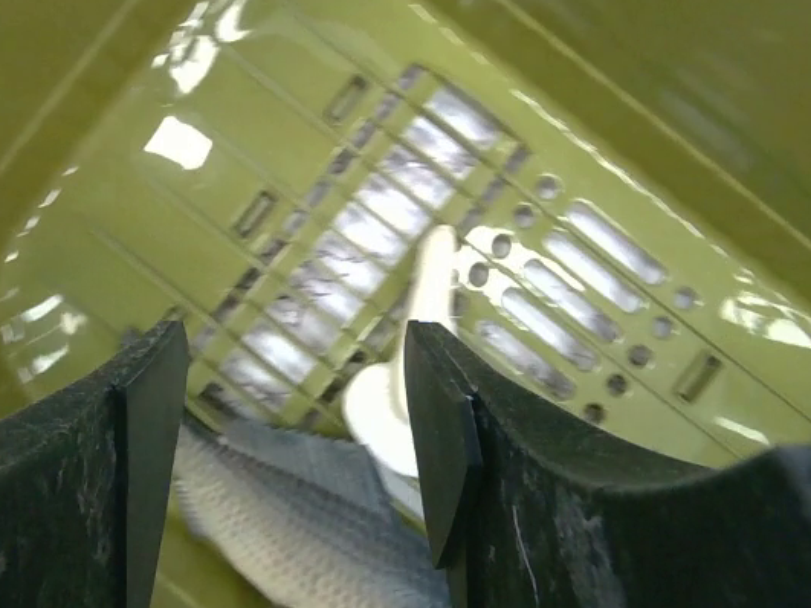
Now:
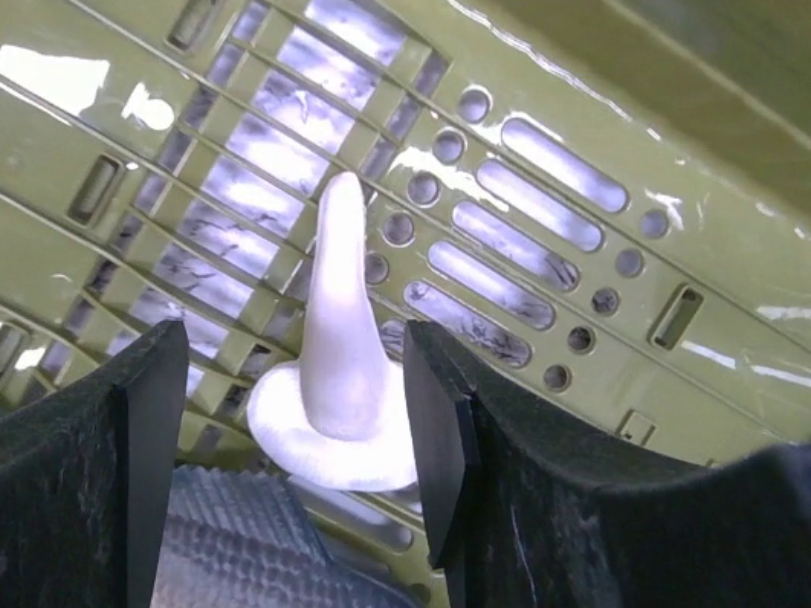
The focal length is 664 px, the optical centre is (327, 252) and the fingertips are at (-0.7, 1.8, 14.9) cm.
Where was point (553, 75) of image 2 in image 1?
[611, 172]
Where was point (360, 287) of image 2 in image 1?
[443, 316]
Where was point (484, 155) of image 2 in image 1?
[552, 227]
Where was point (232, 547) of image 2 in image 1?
[322, 498]
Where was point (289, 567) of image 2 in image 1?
[364, 521]
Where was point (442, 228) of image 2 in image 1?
[512, 279]
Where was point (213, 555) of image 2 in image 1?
[306, 501]
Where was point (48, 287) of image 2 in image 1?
[208, 283]
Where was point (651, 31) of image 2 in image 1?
[687, 147]
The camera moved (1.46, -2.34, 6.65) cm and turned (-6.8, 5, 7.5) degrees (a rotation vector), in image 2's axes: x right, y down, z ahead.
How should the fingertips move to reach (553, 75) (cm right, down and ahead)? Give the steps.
In image 1: (611, 172)
Lens distortion: small, but the parallax is too slight for a reliable depth
Depth by eye ≈ 22.0 cm
Right of the camera = (x - centre x) × depth / focal length = (553 - 327) × 22.0 / 664 = 7.5 cm
Down from the camera = (y - centre y) × depth / focal length = (75 - 252) × 22.0 / 664 = -5.9 cm
Offset = (right, down, depth) - fingertips = (7.5, -5.9, 22.0) - (-0.7, 1.8, 14.9) = (8.2, -7.7, 7.1) cm
Would closing now pinch that exact spot? no
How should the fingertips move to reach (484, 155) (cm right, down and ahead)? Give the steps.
In image 1: (552, 227)
Lens distortion: small
Corrected for the turn = (552, 227) rotated by (6.8, -5, -7.5) degrees = (482, 124)
Parallax in y = 124 - 155 = -31 px
Pixels from centre = 124 - 252 = -128 px
Depth = (focal length × move down - pixels from centre × move ahead) / parallax = (664 × (-2.34) - (-128) × 6.65) / (-31) = (-1553.76 - (-851.2)) / (-31) = -702.56 / (-31) = 22.7 cm
Right of the camera = (x - centre x) × depth / focal length = (484 - 327) × 22.7 / 664 = 5.4 cm
Down from the camera = (y - centre y) × depth / focal length = (155 - 252) × 22.7 / 664 = -3.3 cm
Offset = (right, down, depth) - fingertips = (5.4, -3.3, 22.7) - (-0.7, 1.8, 14.9) = (6.1, -5.1, 7.8) cm
Would closing now pinch that exact spot? no
